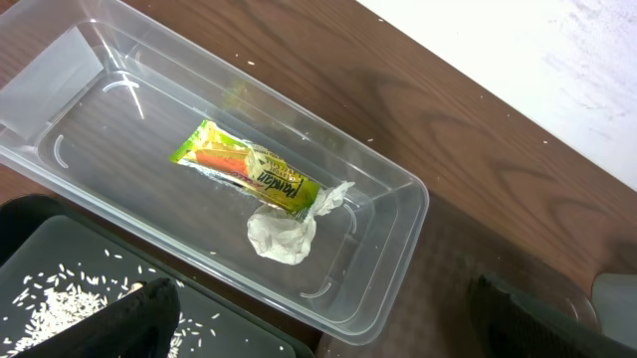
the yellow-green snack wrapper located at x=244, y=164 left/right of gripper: left
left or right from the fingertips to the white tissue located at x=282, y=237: left
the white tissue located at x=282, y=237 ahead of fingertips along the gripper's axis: 6.4 in
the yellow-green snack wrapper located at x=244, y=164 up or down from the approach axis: down
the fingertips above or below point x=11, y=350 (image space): above
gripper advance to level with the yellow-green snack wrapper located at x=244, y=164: 8.0 in
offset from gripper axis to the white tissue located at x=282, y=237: 1.3 in left, 3.9 in down
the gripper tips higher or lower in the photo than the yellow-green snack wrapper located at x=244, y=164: lower
